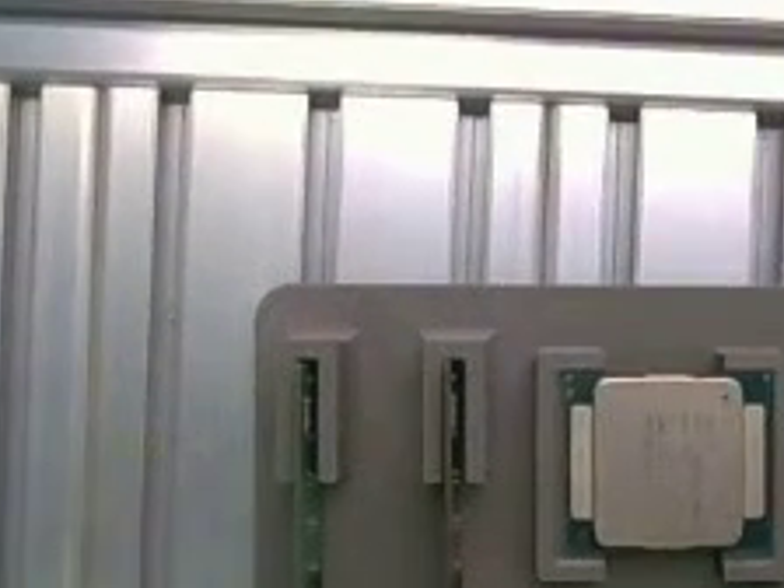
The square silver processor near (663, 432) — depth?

347 mm

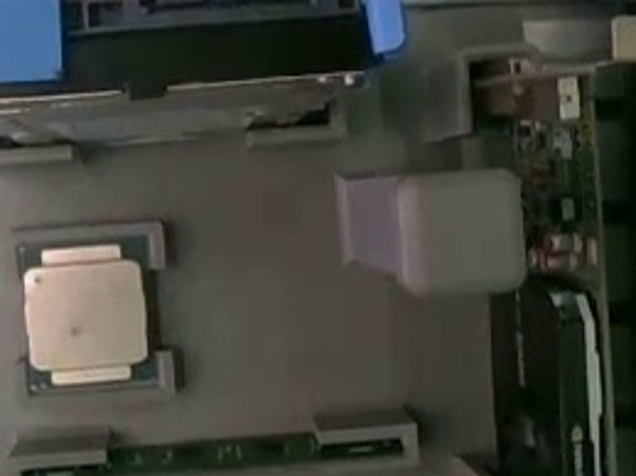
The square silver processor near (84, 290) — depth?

349 mm

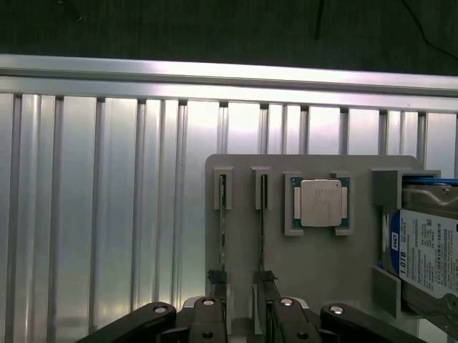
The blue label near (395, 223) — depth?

244 mm

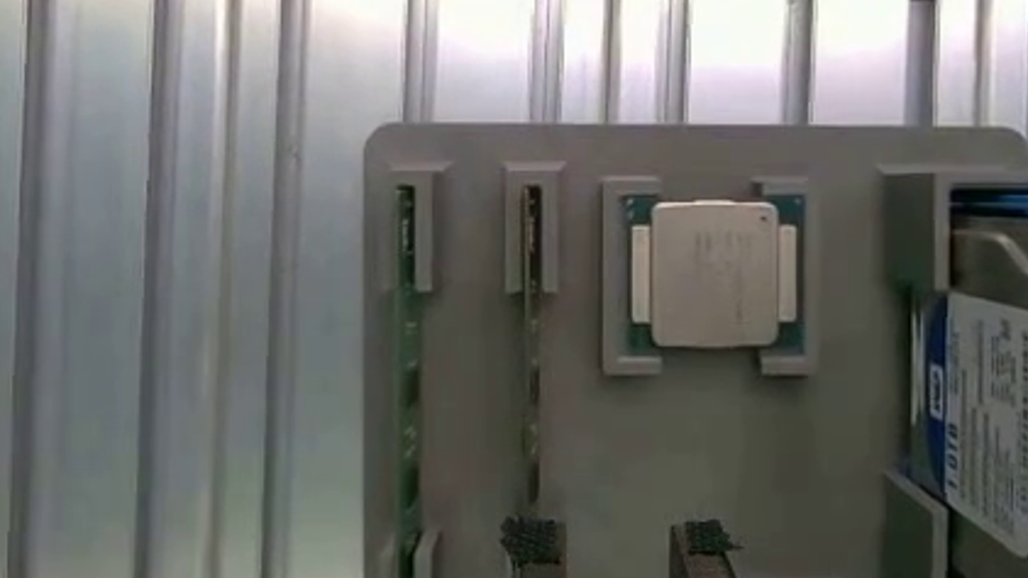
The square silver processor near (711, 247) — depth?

283 mm

